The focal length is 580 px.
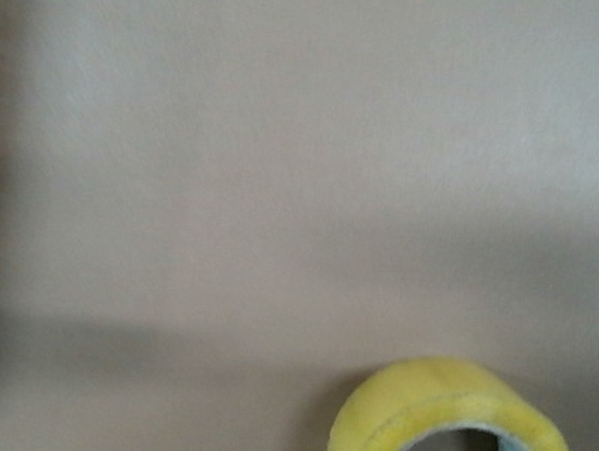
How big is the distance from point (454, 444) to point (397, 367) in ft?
0.187

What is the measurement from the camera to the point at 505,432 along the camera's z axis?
10.21 inches

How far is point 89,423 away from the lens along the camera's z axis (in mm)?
288

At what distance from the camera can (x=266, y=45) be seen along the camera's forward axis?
278 mm

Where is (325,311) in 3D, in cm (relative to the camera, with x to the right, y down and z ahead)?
(1.3, 4.4, 29.3)

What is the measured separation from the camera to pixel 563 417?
309mm

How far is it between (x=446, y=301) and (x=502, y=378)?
0.174 feet

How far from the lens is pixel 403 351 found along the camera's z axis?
299 millimetres

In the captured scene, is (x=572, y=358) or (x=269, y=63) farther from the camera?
(x=572, y=358)

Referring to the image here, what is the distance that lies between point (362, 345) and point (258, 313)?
0.056 m

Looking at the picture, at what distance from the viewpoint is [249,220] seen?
0.285m

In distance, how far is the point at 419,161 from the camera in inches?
11.38

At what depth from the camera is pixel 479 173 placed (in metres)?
0.292

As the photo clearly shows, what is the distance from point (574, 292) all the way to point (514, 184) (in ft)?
0.216

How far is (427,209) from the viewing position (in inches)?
11.49

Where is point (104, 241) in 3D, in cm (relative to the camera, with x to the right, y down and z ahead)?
(-9.5, 0.8, 28.0)

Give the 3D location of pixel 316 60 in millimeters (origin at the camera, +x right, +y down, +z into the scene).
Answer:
(7, -77, 281)

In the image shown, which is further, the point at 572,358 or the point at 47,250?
the point at 572,358

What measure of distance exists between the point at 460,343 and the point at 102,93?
21.5 centimetres

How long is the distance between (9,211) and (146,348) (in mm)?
93

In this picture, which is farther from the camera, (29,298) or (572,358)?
(572,358)
